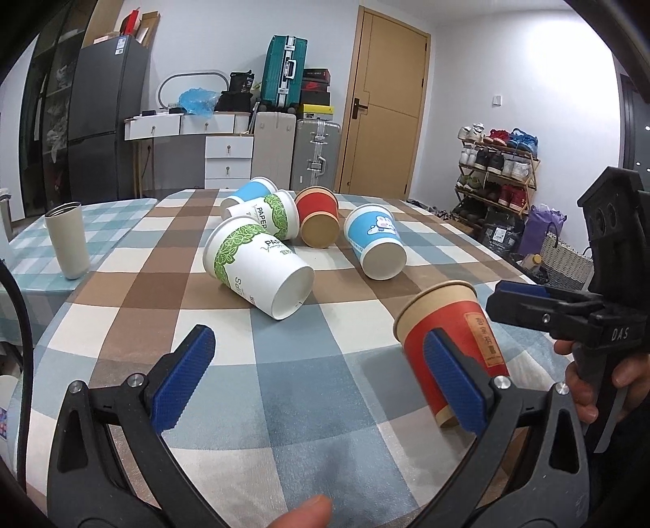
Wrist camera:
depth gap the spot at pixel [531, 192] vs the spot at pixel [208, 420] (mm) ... 1322
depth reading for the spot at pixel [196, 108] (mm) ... 1928
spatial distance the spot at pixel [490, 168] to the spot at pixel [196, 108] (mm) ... 2860
